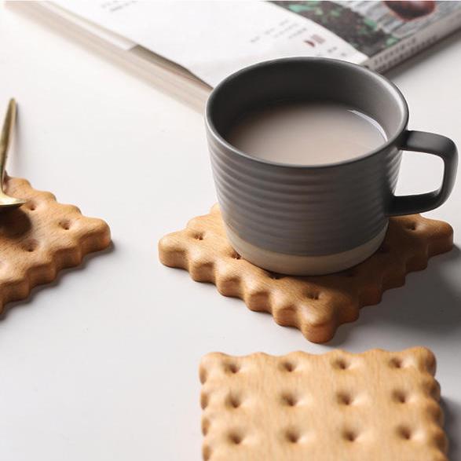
<question>In this photo, does the point at (1, 338) lie less than 39 in from the point the shot was taken from? Answer in JSON.</question>
<answer>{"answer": true}</answer>
<question>How far off is the coaster under the mug at (305, 292) from the mug handle at (448, 178) in inches? A rough figure will do. Answer in JSON.</question>
<answer>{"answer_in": 3}</answer>
<question>48 in — is the gray ceramic mug at (316, 194) closer than that to the camera? Answer in JSON.</question>
<answer>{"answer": true}</answer>
<question>Relative to the camera, is the mug handle at (448, 178) nearer than the point at (34, 167)? Answer in JSON.</question>
<answer>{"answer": true}</answer>
